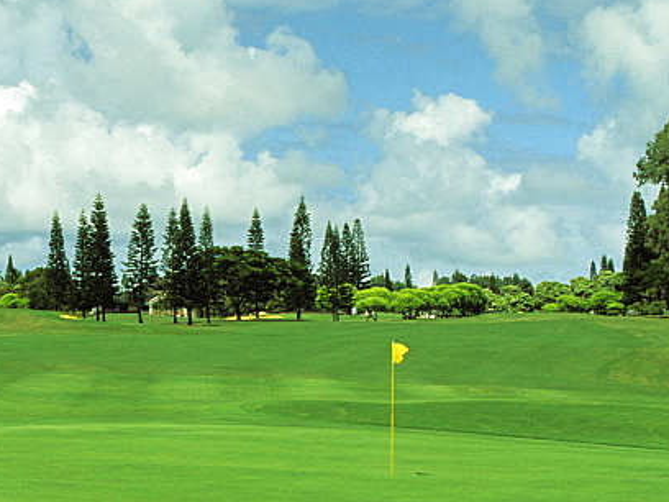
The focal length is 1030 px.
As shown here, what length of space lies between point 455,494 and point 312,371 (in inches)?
1585

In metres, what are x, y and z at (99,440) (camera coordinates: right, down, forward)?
(-5.82, 4.70, 24.92)

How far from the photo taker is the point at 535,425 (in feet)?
120

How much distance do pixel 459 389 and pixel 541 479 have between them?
32.1 meters

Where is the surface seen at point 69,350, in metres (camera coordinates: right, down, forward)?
(-17.64, 6.62, 67.09)

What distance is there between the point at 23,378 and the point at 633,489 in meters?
33.8

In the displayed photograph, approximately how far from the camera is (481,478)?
20477mm

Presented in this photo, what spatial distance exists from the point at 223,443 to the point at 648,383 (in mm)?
42588

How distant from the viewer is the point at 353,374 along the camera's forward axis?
57956 millimetres

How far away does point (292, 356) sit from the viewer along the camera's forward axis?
216 feet

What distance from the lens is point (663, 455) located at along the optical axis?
27.2 meters

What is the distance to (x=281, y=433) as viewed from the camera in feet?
92.8

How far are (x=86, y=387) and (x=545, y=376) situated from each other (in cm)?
2838

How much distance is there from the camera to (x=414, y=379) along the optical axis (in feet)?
189

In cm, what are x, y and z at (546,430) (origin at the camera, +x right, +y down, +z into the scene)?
(696, 604, 3578)

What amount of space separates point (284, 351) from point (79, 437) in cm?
4385

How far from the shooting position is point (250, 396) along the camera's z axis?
45.6m

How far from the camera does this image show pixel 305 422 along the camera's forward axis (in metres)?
34.9
